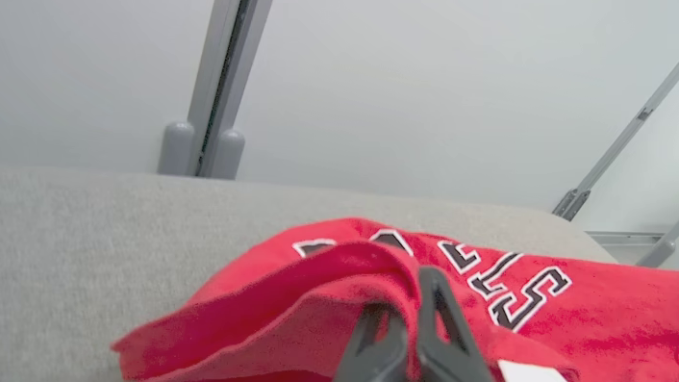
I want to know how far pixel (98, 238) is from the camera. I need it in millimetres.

337 millimetres

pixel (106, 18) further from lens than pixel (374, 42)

no

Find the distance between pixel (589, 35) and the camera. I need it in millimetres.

929 millimetres

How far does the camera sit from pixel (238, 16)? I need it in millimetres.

699 millimetres

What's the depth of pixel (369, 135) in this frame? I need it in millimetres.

892 millimetres

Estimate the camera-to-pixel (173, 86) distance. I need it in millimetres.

707 millimetres

